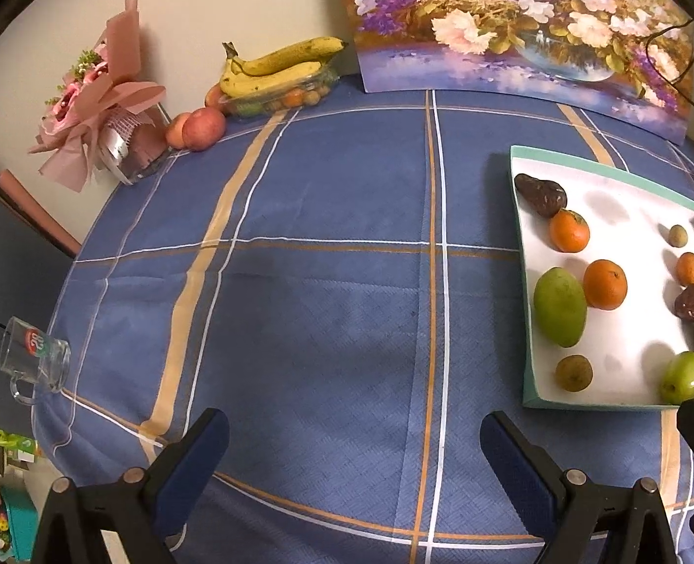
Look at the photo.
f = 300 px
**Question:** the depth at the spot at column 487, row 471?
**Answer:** 14.5 cm.

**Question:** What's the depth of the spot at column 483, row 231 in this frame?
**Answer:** 23.2 cm.

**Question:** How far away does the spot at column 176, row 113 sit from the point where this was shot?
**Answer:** 52.7 cm.

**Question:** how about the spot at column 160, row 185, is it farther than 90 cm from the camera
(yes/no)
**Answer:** No.

